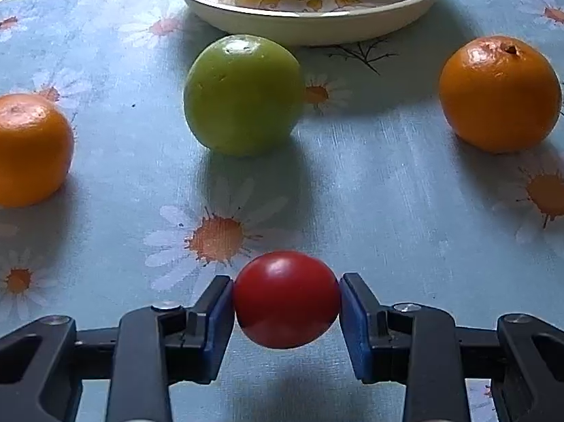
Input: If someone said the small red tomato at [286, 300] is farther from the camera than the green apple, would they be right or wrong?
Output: Wrong
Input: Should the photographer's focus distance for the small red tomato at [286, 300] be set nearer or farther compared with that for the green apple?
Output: Nearer
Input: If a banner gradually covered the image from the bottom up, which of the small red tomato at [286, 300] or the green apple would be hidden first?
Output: The small red tomato
